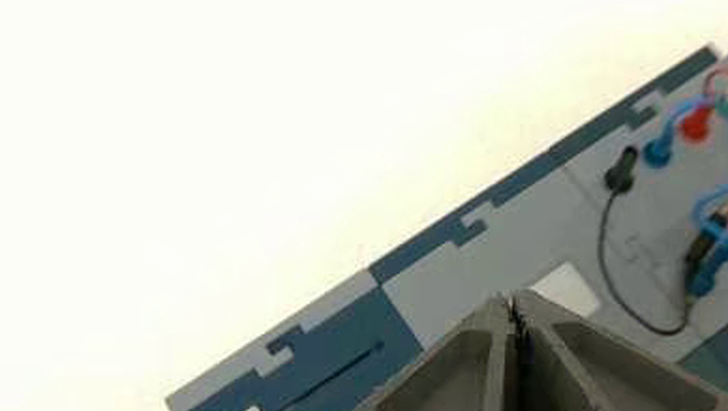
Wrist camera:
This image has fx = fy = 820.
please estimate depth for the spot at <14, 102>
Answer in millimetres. 500 millimetres
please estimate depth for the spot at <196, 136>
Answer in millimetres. 476 millimetres
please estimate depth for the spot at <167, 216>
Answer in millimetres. 461 millimetres
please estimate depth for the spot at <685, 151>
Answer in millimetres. 360 millimetres
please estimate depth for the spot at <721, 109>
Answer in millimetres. 365 millimetres
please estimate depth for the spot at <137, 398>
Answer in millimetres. 431 millimetres
